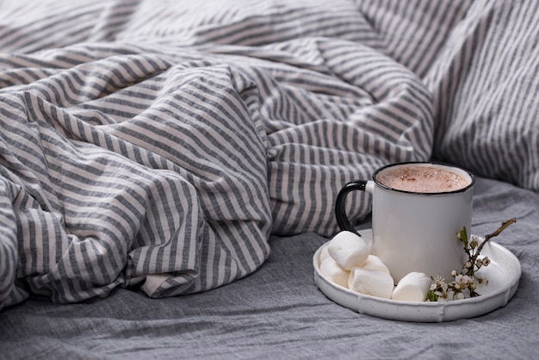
Question: If I'm looking through this camera, how far away is the hot cocoa (cm)? Digits only.
Answer: 100.8

Question: Which item takes up more length in the real world, the mug rim or the white marshmallow at (371, 282)?
Answer: mug rim

Question: what length is the white ceramic tray
I need it in cm. Digits only.
Answer: 15.5

Question: please estimate depth for the pile of marshmallow at (368, 270)
I need it in cm. Digits only.
Answer: 98.0

Question: Whats the length of the hot cocoa
I need it in cm. Digits only.
Answer: 7.9

Question: How long do you think the pile of marshmallow at (368, 270) is (cm)? Digits only.
Answer: 9.6

